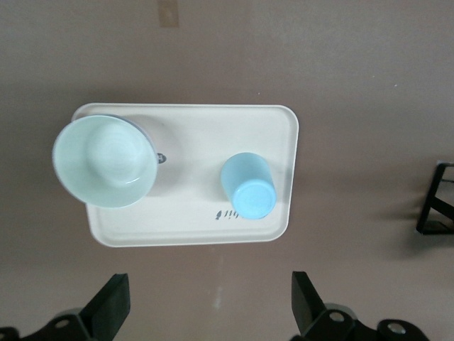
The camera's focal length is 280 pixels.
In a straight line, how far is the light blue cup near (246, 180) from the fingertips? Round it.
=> roughly 0.18 m
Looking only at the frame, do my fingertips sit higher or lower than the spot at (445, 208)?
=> lower
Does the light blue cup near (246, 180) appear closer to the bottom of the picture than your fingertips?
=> no
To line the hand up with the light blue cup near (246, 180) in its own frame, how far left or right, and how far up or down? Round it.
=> right by 0.03 m; up by 0.04 m
